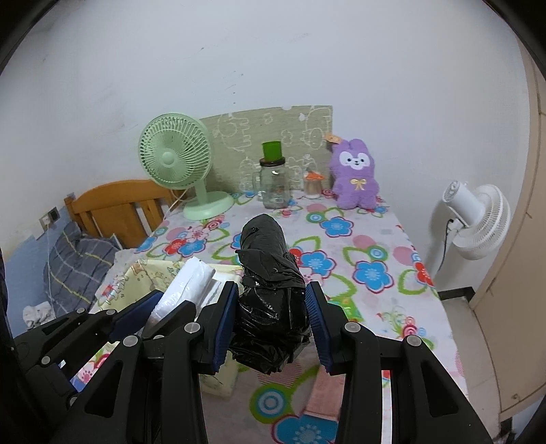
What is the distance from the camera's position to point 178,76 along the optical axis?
51.8cm

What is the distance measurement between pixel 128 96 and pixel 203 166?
1.766ft

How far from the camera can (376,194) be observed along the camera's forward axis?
21.68 inches

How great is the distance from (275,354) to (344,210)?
0.52 m

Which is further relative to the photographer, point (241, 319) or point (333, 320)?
point (241, 319)

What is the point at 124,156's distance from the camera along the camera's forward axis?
700 millimetres

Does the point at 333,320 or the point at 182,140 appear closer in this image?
the point at 333,320

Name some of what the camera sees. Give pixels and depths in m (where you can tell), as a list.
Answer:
- box (147,273): 0.317 m
- flowered tablecloth (375,260): 0.389 m
- white fan (478,219)
- white roll (191,283): 0.149 m

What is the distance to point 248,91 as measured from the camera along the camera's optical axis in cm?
54.5

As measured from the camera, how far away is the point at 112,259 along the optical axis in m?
0.79

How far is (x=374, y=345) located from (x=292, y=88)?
67.1 centimetres

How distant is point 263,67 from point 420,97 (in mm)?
524

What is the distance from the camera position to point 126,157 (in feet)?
2.31

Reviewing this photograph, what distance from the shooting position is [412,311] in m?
0.27

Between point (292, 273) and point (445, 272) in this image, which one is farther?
point (445, 272)

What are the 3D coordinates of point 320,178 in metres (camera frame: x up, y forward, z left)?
(0.160, 0.580, -0.142)

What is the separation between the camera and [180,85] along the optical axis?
53.9cm

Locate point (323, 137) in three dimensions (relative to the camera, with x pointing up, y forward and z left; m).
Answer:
(0.306, 0.604, -0.166)
